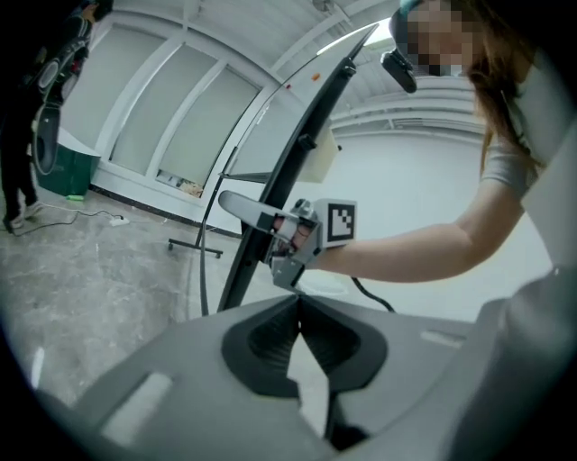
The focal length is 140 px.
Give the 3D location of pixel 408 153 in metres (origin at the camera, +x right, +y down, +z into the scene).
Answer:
(1.418, -0.938, 1.240)

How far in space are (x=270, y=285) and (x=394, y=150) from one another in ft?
7.32

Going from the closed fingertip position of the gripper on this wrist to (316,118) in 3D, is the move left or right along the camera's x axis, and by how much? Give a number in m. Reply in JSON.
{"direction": "right", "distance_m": 0.026}

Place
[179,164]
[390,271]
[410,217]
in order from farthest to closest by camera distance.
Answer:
[179,164] → [410,217] → [390,271]

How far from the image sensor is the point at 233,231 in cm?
211.0

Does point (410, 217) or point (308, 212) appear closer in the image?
point (308, 212)

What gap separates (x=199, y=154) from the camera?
1525mm

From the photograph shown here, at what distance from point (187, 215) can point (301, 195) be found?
1.85 m

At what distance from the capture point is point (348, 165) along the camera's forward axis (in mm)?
1859

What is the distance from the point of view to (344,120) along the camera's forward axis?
1.70 meters

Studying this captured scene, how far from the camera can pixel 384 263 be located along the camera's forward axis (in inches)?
6.55

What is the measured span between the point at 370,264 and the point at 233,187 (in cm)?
208.5

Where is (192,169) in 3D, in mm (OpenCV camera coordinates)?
(-1399, -831, 1540)

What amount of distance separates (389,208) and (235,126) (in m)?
2.33

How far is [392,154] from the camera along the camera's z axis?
1.40m

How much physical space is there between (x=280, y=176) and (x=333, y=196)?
6.146 ft

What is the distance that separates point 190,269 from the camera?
94.7 centimetres

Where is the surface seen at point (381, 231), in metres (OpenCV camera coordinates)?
(0.958, 0.026, 1.327)

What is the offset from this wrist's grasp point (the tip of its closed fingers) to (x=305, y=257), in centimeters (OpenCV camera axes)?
(0.8, -1.5, 6.8)

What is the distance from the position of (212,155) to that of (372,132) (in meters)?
2.34

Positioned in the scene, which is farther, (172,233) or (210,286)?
(172,233)

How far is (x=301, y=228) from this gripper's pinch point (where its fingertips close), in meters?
0.09

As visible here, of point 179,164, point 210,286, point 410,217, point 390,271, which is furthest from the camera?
point 179,164

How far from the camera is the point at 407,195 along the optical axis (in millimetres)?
1196

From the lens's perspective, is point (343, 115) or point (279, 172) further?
point (343, 115)

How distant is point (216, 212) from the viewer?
6.137ft

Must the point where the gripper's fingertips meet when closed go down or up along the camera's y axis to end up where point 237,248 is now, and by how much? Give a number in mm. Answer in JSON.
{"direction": "down", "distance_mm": 212}
